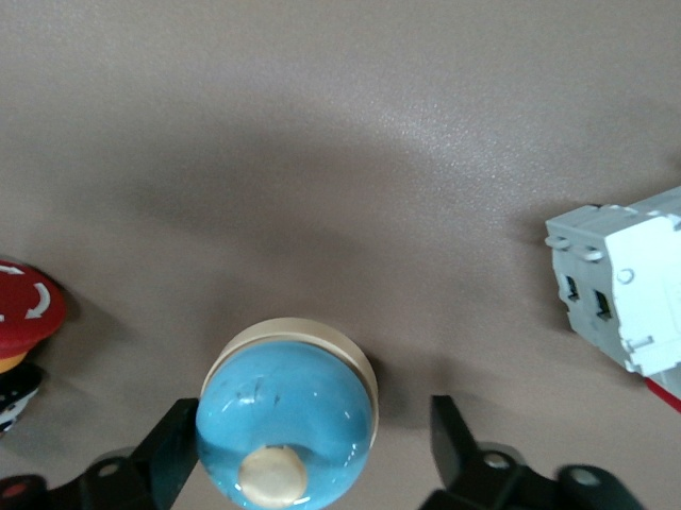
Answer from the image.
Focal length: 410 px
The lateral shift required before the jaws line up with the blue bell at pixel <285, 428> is 0.006 m left.
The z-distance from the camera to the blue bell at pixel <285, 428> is 0.117 m.
